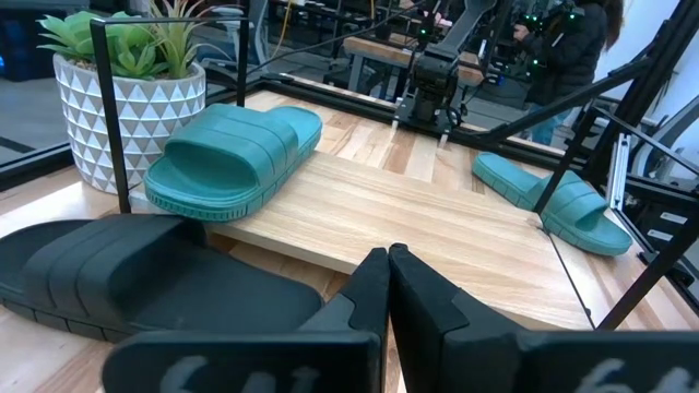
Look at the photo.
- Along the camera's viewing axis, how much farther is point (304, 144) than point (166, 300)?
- 15.3 cm
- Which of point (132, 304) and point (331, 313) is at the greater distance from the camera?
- point (132, 304)
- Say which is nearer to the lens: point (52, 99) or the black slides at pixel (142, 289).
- the black slides at pixel (142, 289)
